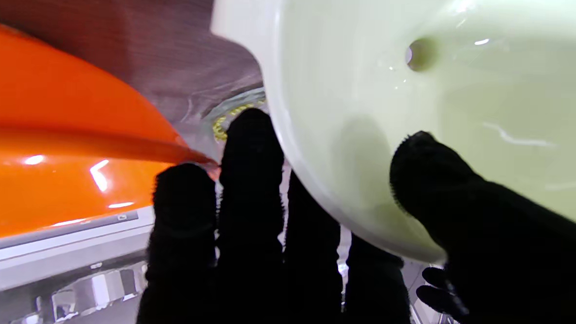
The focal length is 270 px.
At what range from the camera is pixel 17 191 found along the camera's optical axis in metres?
0.15

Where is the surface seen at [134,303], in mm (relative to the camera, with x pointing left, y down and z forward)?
(218, 201, 373)

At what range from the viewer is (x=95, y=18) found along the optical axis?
91 mm

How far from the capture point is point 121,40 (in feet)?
0.34

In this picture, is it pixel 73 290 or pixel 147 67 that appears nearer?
pixel 147 67

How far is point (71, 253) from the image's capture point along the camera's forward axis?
0.35 metres

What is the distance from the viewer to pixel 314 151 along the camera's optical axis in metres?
0.08

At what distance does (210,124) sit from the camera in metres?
0.20

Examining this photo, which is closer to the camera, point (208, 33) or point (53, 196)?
point (208, 33)

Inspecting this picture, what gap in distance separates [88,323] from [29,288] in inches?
3.18

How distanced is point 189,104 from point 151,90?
0.03 meters

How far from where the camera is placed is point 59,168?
0.16 meters

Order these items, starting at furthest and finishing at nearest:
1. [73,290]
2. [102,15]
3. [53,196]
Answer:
[73,290]
[53,196]
[102,15]

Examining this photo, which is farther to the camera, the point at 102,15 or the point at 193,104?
the point at 193,104

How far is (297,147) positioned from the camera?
0.256ft

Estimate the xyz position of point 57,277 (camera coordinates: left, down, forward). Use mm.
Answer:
(288, 144, 327)

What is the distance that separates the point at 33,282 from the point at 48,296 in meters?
0.03

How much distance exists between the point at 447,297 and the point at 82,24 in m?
0.33

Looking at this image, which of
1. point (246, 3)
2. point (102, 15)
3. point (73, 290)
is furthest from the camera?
point (73, 290)

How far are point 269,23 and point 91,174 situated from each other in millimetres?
157

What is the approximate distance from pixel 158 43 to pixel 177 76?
2.7 cm

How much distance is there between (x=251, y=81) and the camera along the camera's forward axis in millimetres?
165

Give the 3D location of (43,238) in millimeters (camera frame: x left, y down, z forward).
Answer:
(319, 99, 340)
